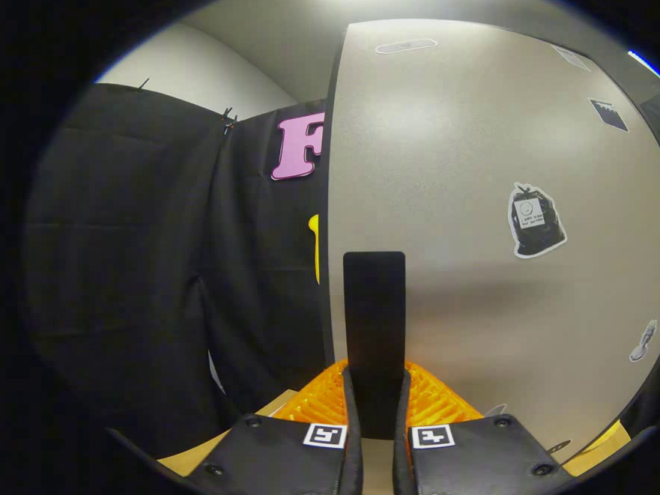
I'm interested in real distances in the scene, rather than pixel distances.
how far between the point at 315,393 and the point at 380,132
In the real scene, the point at 315,393 and the point at 380,132 are separated by 6.8 inches, point to point.

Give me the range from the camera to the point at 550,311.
The distance between the lens and the point at 550,311 is 3.7 inches.

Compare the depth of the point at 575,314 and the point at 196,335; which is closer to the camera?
In this photo, of the point at 575,314 and the point at 196,335, the one closer to the camera is the point at 575,314.

